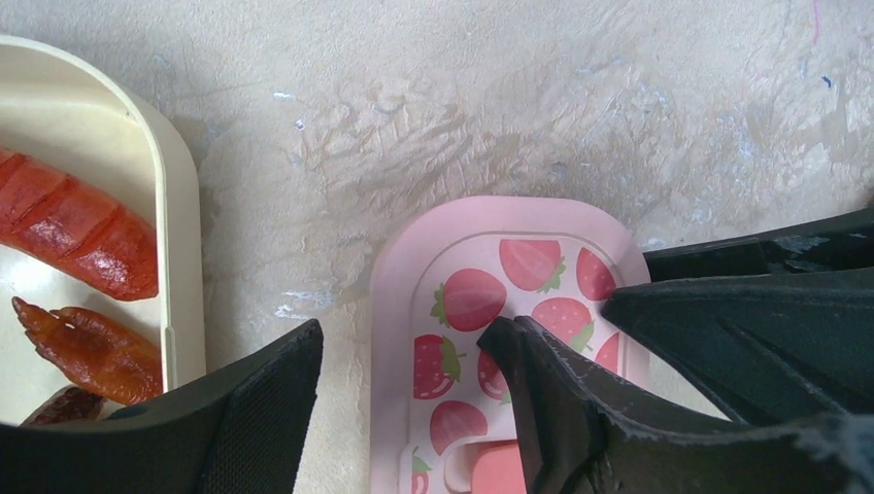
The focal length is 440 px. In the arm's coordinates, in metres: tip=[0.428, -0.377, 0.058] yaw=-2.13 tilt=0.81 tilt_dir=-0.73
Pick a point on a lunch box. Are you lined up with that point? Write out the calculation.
Lunch box: pixel (183, 206)
Going straight down, the gripper lands at: (420, 323)
Offset right in the picture ≈ -0.077 m
Offset up in the picture ≈ 0.038 m
Picture right, in the arm's axes = (cos(yaw), sin(yaw)) = (cos(-2.13), sin(-2.13)) = (-0.531, -0.848)
Picture up, in the arm's axes = (-sin(yaw), cos(yaw)) = (0.848, -0.531)
Move = offset right × picture right + offset up × picture up = -0.077 × (-0.531, -0.848) + 0.038 × (0.848, -0.531) = (0.073, 0.045) m
Goal = tip + move = (0.428, -0.377) + (0.073, 0.045) = (0.501, -0.332) m
Distance to move = √(0.073² + 0.045²) = 0.086 m
Lined up (within 0.02 m)? 0.086 ≥ 0.02, so no
